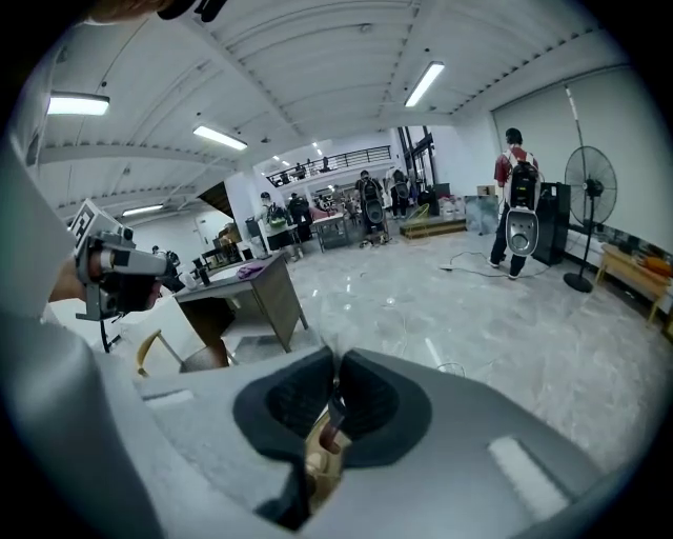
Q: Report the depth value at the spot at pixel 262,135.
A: 2.57 m
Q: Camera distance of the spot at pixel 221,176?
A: 3.34 m
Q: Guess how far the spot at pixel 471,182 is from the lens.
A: 3.19 m
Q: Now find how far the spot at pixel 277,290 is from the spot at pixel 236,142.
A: 2.78 m
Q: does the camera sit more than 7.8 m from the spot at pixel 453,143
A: no
